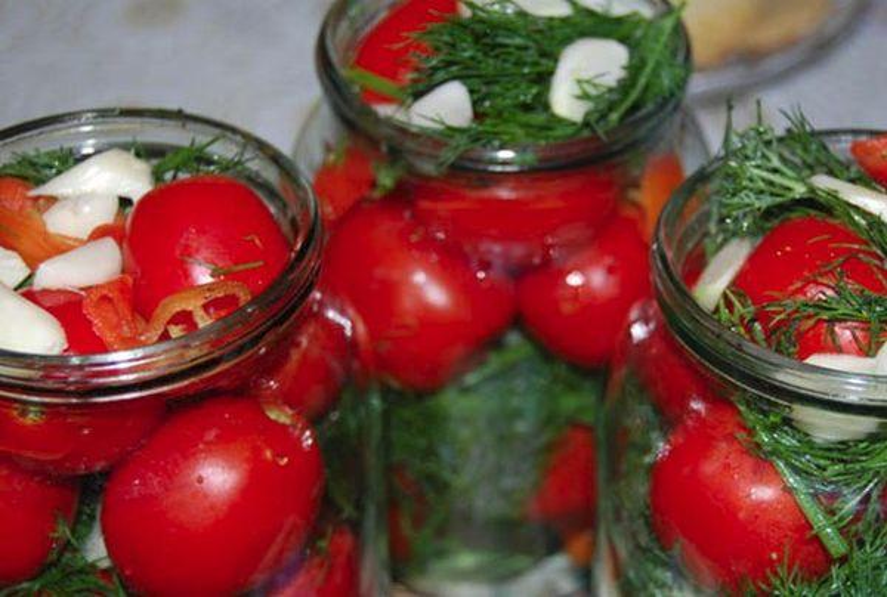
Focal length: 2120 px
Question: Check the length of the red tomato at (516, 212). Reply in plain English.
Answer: At its longest, the red tomato at (516, 212) measures roughly 1.9 inches.

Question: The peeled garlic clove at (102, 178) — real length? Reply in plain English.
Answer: The estimate for the length of the peeled garlic clove at (102, 178) is 1.1 inches.

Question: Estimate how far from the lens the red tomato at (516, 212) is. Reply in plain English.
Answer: The depth at the red tomato at (516, 212) is 20.5 inches.

